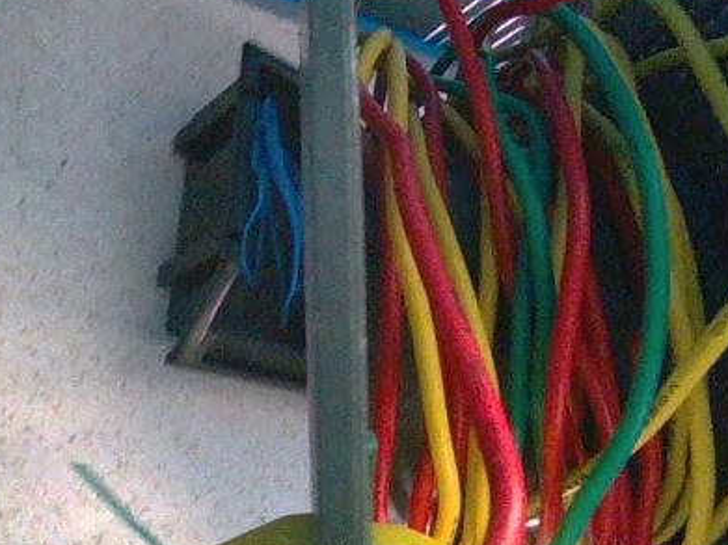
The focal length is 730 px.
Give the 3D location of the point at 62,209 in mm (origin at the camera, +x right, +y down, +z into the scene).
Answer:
(-163, -34, 386)

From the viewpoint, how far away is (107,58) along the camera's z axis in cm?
43.6

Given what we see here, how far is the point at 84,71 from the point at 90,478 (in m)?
0.234

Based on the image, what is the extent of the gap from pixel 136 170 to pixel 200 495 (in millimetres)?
192

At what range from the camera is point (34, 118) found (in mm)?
391

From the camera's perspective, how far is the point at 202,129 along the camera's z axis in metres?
0.425

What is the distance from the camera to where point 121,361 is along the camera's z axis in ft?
1.260

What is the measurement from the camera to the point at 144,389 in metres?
0.389

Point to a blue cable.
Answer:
(274, 209)

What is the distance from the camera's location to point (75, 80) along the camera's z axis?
1.363 feet

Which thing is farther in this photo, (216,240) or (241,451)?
(241,451)

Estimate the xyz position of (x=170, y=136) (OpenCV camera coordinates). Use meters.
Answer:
(-0.121, -0.085, 0.451)

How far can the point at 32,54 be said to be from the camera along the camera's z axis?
15.82 inches

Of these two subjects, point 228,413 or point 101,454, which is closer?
point 101,454

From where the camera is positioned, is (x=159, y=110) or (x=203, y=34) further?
(x=203, y=34)

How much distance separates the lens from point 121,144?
1.393 feet

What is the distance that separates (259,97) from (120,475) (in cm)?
21.7

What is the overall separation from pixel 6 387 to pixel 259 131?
0.601 feet
